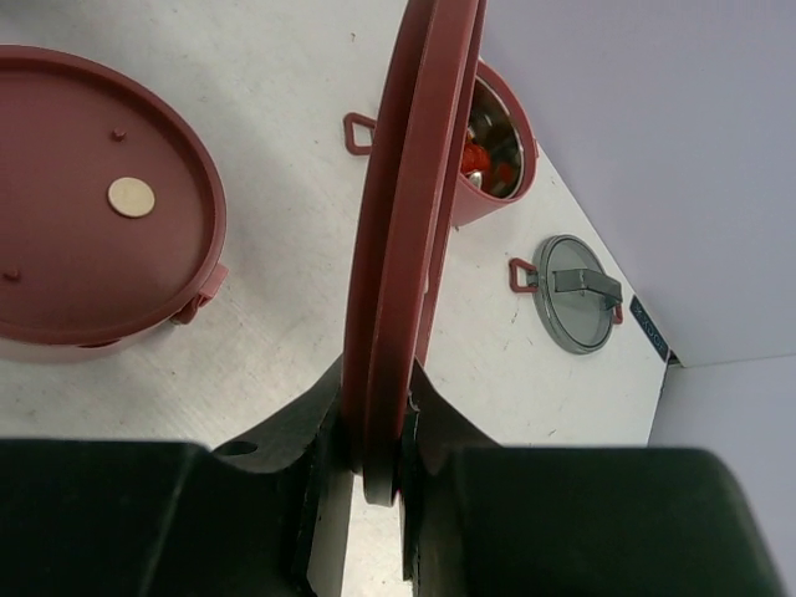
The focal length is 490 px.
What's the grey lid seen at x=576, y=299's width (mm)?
roughly 92 mm
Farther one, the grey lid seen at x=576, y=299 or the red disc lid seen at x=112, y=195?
Looks like the grey lid.
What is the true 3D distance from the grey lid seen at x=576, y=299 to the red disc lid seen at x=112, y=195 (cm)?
My estimate is 47.6 cm.
